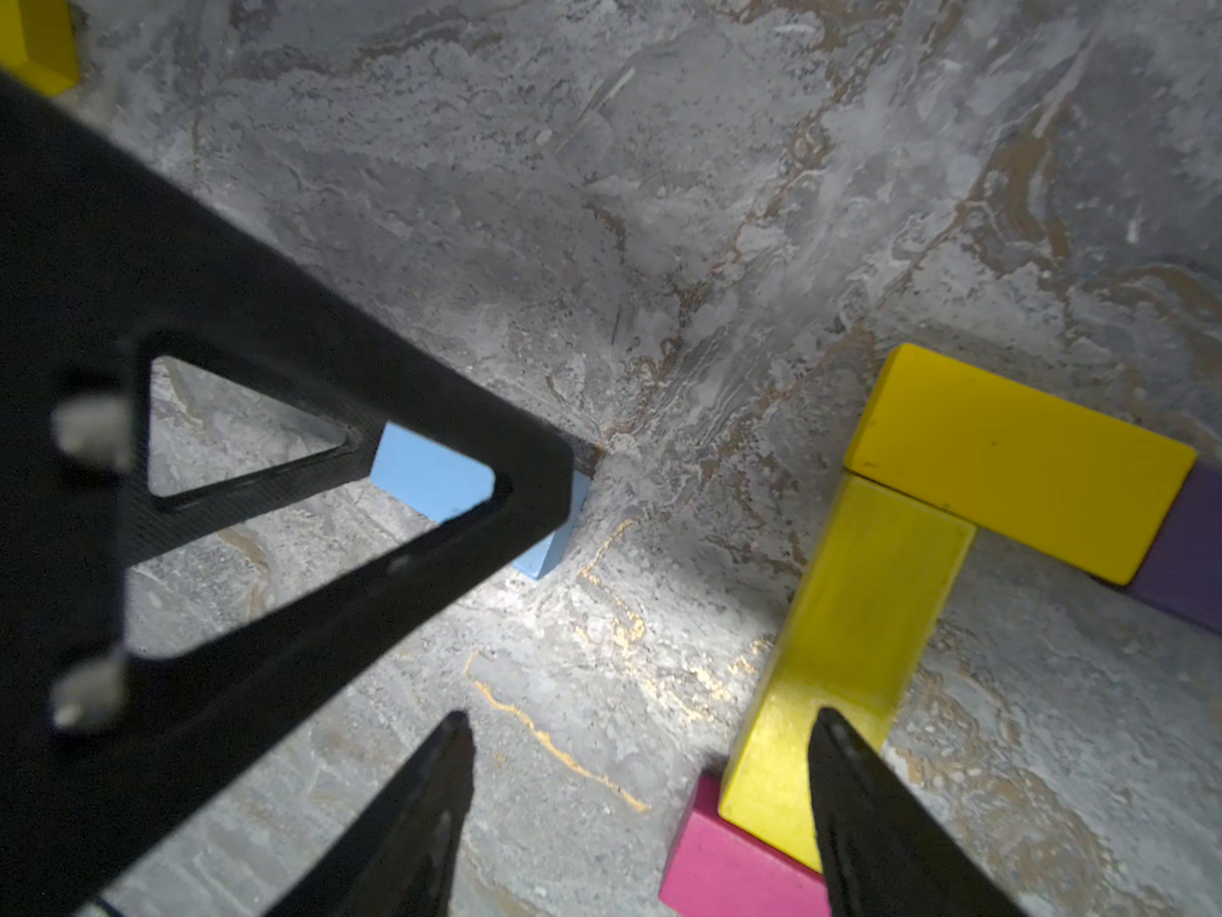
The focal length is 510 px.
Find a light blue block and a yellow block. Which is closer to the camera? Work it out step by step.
Light blue block: pixel (436, 479), depth ≈ 14.7 cm
Yellow block: pixel (890, 552), depth ≈ 12.1 cm
Compare the depths: 12.1 < 14.7
Answer: yellow block
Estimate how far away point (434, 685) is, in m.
0.168
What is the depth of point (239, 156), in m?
0.177
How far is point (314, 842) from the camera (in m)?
0.184
